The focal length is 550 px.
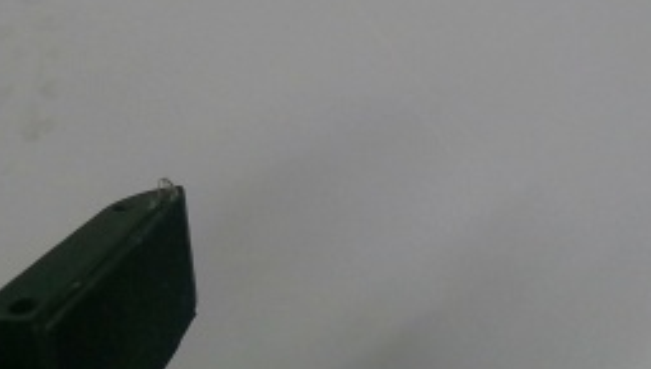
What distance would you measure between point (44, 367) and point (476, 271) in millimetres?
126

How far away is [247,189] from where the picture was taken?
19.3 cm

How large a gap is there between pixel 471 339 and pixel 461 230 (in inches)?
1.40

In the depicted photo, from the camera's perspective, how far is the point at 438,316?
15.6cm

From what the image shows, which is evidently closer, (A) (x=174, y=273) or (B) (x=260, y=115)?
(A) (x=174, y=273)

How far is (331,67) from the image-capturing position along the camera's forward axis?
225mm

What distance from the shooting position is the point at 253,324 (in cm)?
16.3

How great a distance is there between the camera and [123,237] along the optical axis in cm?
8.0

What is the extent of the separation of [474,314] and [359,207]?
5.1 cm

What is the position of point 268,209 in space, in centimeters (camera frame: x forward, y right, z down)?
(18.7, -1.8, 0.8)

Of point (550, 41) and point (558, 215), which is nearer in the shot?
point (558, 215)

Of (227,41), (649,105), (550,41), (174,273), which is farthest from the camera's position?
(227,41)

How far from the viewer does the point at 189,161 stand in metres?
0.204

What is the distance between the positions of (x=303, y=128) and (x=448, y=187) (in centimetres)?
5.9

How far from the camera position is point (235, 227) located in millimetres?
184

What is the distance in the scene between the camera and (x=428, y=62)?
8.66 inches

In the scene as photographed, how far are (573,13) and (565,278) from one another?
128mm

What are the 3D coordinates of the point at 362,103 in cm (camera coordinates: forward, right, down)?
(21.1, 1.5, -3.1)

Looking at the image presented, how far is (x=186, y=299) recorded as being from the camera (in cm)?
9.5

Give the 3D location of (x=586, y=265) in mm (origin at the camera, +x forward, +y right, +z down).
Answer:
(159, 78, 25)

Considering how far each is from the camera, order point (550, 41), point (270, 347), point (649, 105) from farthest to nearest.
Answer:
point (550, 41) > point (649, 105) > point (270, 347)

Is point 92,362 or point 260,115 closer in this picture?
point 92,362

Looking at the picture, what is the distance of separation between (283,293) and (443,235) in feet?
0.172
